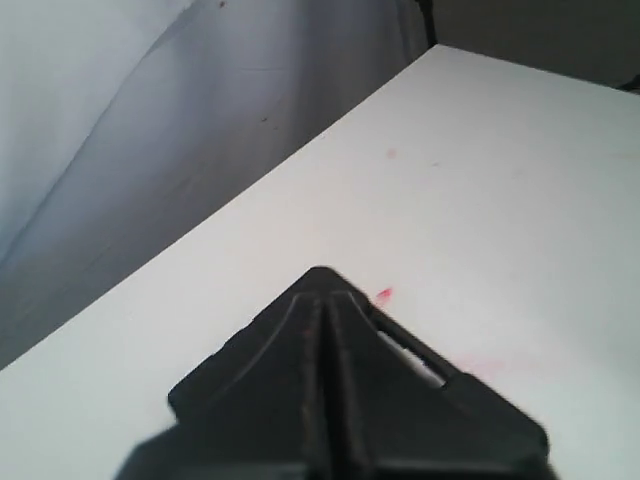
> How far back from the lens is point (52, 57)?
Estimated at 71.9 cm.
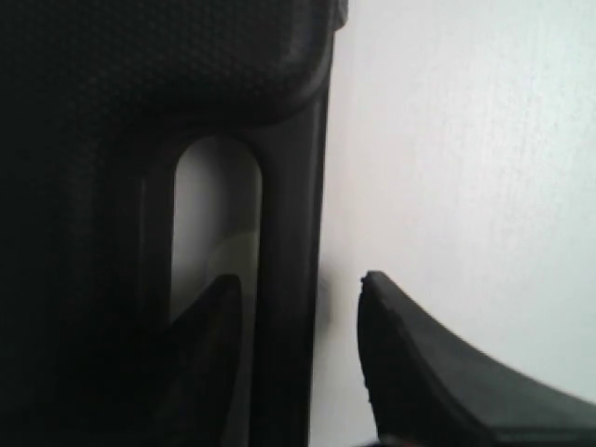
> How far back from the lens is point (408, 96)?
Estimated at 13.2 cm.
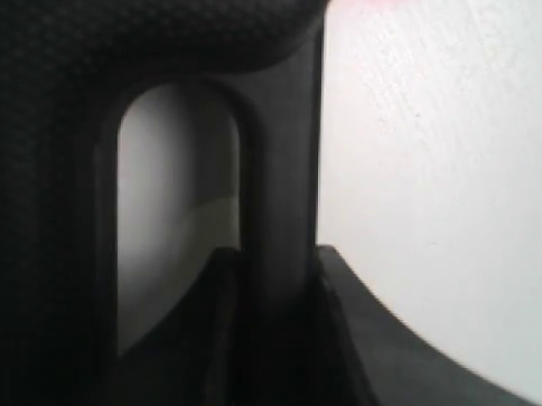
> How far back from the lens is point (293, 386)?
Estimated at 10.6 cm.
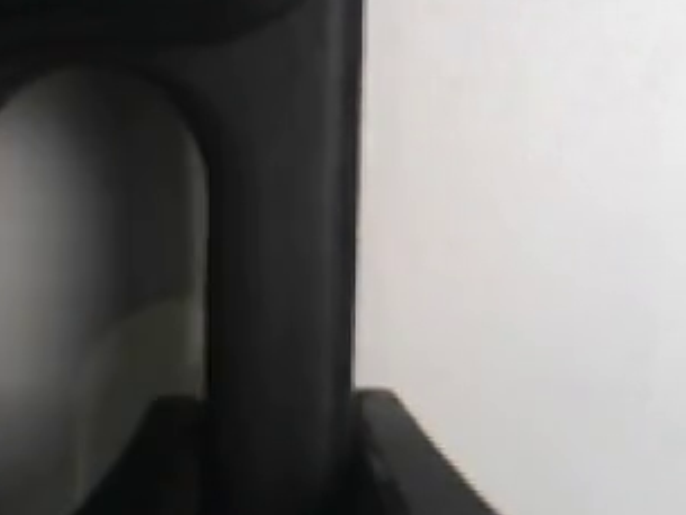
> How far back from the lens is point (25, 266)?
Estimated at 12.7 cm.
